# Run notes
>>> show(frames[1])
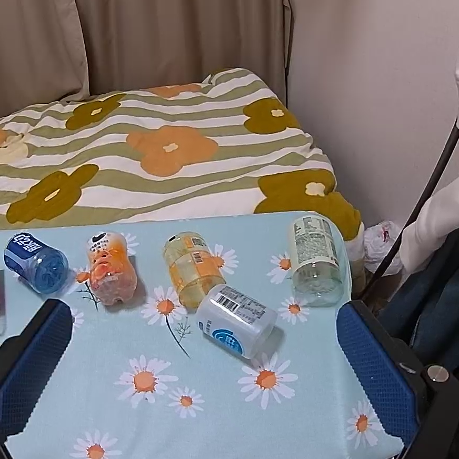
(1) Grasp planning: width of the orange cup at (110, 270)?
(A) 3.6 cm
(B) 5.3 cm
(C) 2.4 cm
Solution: B
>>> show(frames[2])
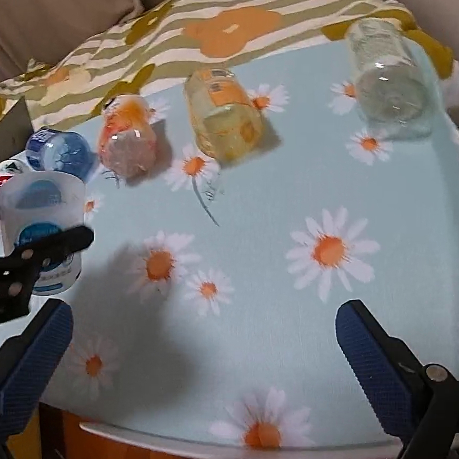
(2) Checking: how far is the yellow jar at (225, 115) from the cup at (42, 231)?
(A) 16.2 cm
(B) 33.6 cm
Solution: A
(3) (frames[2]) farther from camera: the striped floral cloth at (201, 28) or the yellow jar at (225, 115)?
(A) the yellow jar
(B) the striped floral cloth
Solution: B
